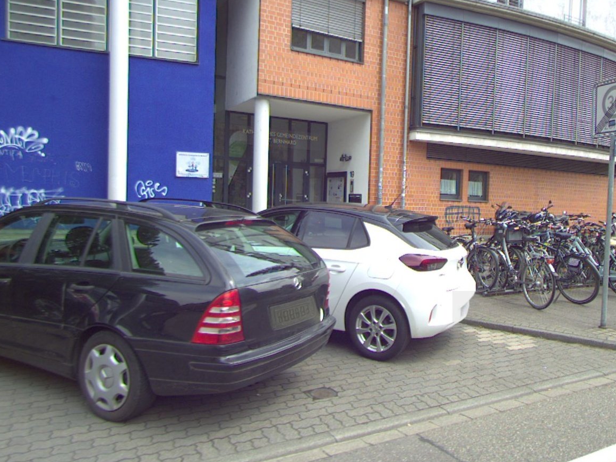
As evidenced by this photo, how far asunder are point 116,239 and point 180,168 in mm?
10133

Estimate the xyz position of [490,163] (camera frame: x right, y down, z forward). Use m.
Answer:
(6.46, -2.30, 17.97)

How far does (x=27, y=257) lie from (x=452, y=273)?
3.87 m

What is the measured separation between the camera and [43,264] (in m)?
3.95

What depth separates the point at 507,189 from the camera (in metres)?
18.5

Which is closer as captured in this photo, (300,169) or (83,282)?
(83,282)

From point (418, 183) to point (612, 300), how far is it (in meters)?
9.47

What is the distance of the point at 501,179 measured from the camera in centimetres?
1828

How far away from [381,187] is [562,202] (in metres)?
8.75

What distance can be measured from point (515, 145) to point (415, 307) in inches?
576

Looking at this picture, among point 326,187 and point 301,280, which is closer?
point 301,280

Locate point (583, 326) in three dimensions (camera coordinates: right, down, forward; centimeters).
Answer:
(332, 111, 608)

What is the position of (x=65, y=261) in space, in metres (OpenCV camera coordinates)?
(-1.74, 0.21, 3.92)

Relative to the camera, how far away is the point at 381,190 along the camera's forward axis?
15928mm

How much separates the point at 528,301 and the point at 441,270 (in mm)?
2799

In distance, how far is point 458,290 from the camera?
17.3ft

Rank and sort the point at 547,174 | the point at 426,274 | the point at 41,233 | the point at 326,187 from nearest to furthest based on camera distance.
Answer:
1. the point at 41,233
2. the point at 426,274
3. the point at 326,187
4. the point at 547,174

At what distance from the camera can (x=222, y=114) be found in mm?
16360

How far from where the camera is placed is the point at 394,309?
195 inches

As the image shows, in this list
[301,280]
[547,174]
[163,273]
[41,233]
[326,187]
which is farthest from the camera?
[547,174]

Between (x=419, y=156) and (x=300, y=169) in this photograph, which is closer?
(x=419, y=156)

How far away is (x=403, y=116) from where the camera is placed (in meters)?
16.1

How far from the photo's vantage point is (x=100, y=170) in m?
13.1
